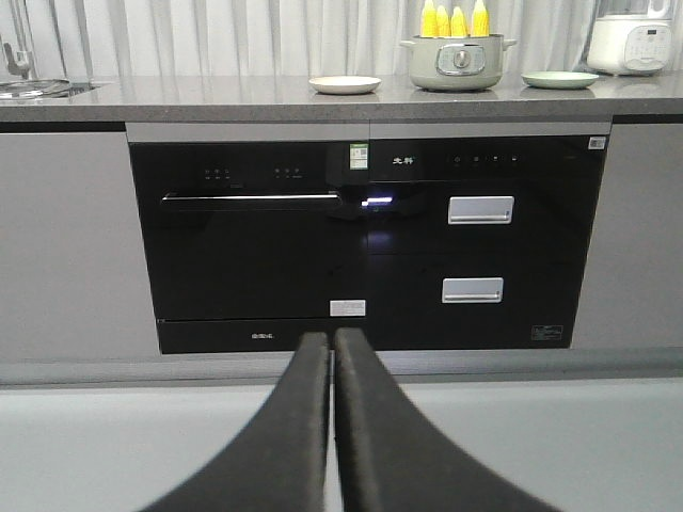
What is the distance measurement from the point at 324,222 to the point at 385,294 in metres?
0.275

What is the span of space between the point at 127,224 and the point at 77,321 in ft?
1.118

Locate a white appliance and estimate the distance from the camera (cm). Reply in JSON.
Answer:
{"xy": [638, 37], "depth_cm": 157.8}

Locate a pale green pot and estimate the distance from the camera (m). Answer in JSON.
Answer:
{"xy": [457, 62], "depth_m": 1.302}

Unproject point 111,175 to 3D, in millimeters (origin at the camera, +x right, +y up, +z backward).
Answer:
(-527, 148, -1300)

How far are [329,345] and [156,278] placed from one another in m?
1.389

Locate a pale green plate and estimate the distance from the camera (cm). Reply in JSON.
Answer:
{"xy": [559, 79], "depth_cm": 138.8}

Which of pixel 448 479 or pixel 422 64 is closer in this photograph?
pixel 448 479

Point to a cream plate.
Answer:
[346,83]

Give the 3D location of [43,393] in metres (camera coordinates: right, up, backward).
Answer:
(-0.814, -0.451, -1.530)

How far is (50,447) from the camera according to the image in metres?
1.334

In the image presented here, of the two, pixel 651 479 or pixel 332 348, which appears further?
pixel 651 479

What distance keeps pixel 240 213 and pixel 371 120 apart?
1.326 feet

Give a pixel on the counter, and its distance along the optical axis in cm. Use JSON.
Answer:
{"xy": [319, 100], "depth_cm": 127.6}

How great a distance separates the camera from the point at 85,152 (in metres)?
1.276

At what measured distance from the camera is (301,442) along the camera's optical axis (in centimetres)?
7.4

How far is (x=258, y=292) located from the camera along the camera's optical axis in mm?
1440

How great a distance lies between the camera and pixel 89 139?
126.4 centimetres

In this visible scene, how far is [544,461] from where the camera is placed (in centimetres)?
127.4

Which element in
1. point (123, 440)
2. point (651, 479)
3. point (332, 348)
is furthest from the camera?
point (123, 440)

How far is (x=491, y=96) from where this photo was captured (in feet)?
4.288

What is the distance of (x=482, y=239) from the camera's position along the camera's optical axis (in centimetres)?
139.1
